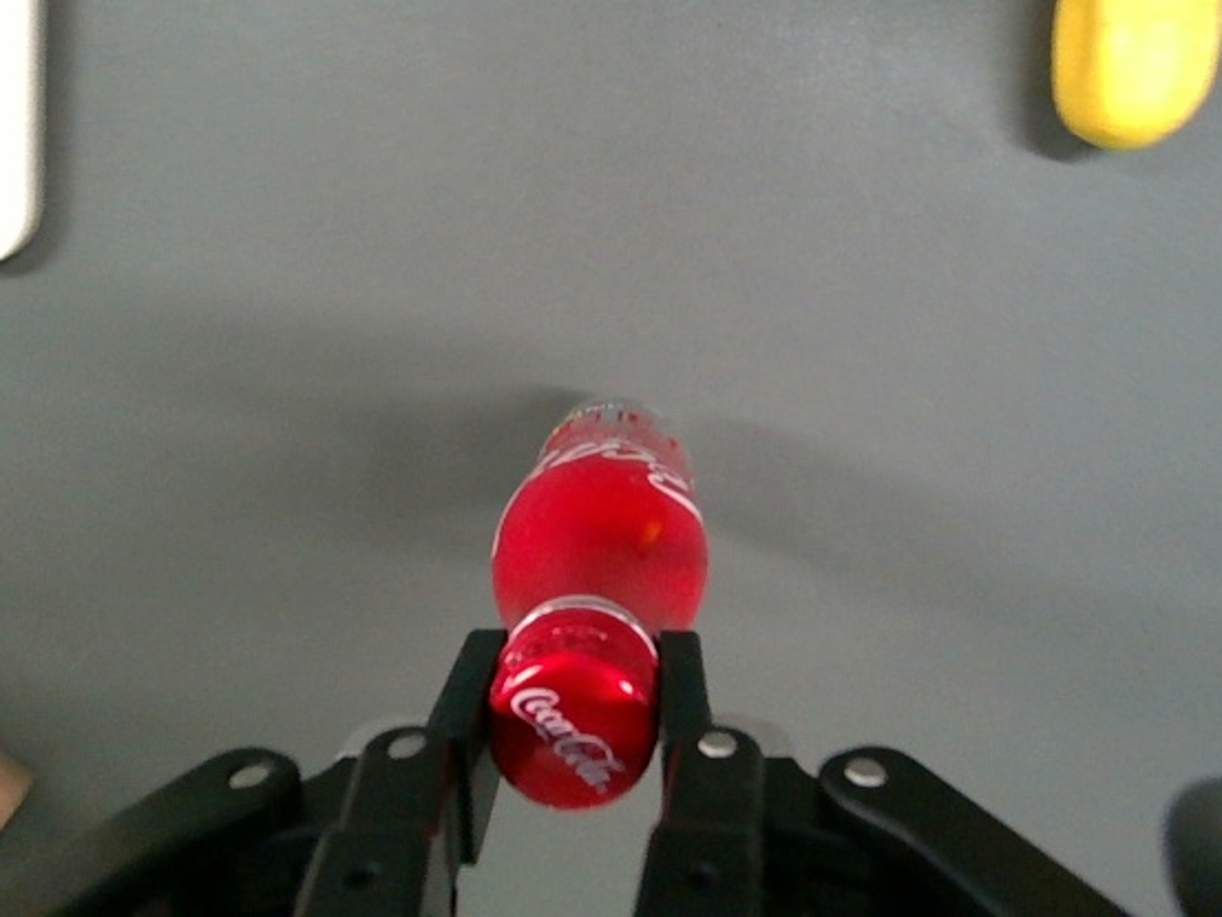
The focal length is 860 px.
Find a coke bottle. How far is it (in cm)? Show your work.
Position in the image: (602, 542)
Edges: (498, 601), (697, 607)
Apparent span = sqrt((697 - 498)^2 + (607 - 601)^2) = 199 px
True span: about 4.5 cm
Distance from the camera = focal length * true span / apparent span = 860 * 4.5 / 199 = 19.4 cm
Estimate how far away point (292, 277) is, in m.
0.38
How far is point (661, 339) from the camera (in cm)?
37.5
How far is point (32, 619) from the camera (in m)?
0.42
